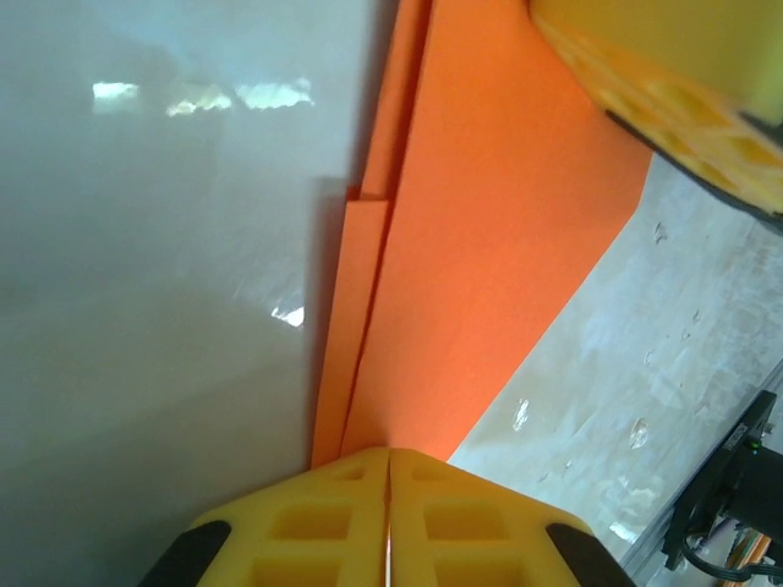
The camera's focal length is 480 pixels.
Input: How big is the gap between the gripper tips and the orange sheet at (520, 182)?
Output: Around 6.2 cm
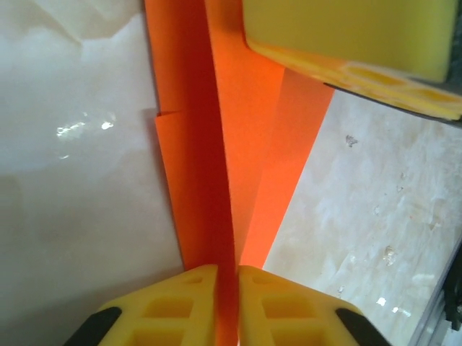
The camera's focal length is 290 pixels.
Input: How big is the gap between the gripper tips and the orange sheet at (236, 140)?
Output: Around 4.7 cm
